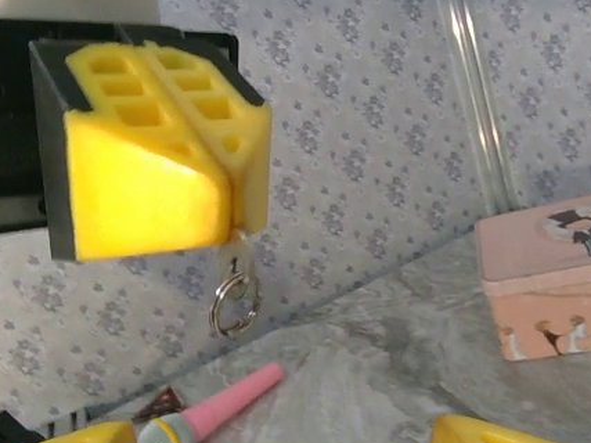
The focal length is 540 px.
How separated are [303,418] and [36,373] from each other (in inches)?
14.01

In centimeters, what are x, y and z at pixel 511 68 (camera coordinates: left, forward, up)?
(-31.5, 80.3, 22.3)

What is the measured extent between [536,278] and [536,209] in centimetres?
16.2

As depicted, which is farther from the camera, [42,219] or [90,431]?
[42,219]

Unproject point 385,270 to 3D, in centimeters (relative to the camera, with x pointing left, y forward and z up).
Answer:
(-14.1, 85.2, -7.7)

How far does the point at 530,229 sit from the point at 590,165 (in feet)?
0.816

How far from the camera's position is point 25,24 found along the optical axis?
13.6 centimetres

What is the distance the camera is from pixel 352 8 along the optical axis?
783mm

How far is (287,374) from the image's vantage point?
0.613 m

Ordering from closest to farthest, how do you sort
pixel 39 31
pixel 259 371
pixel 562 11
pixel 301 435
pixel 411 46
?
pixel 39 31 < pixel 301 435 < pixel 259 371 < pixel 562 11 < pixel 411 46

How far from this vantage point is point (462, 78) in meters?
0.859

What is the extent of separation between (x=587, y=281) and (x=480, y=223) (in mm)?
174

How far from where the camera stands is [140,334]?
70.0 centimetres

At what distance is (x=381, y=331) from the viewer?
64.0 centimetres

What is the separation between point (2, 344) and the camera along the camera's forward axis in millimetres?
635

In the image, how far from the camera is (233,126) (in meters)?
0.118

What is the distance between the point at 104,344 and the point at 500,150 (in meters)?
0.662

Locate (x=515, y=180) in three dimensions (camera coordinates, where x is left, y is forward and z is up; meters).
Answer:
(-0.349, 0.870, 0.065)

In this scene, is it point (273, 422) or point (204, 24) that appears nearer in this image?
point (273, 422)

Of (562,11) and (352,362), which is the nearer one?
(352,362)

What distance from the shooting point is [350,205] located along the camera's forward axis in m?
0.817

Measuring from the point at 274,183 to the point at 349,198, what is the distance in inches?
4.83

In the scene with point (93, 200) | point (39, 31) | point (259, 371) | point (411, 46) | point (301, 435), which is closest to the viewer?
point (93, 200)
